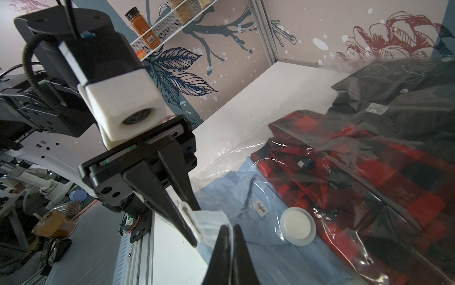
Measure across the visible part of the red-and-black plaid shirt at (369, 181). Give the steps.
True size ~ 19.7 cm
Opposite edges: (335, 250), (392, 138)
Size in pixels = sqrt((392 - 335)**2 + (250 - 138)**2) = 126 px
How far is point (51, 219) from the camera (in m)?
0.68
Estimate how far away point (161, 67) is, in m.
0.66
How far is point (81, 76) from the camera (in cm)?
6.7
